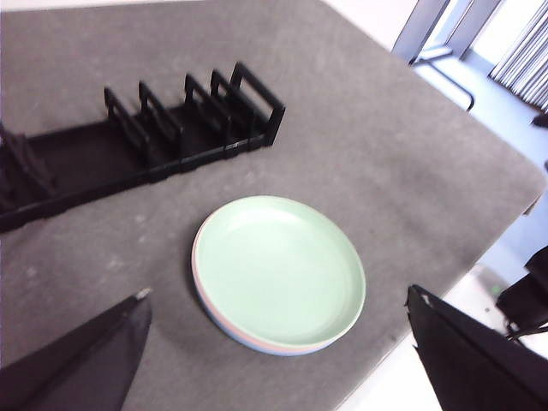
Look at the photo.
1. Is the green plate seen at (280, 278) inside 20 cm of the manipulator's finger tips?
no
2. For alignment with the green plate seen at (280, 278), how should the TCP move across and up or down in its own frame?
0.1 cm to the left; 17.7 cm down
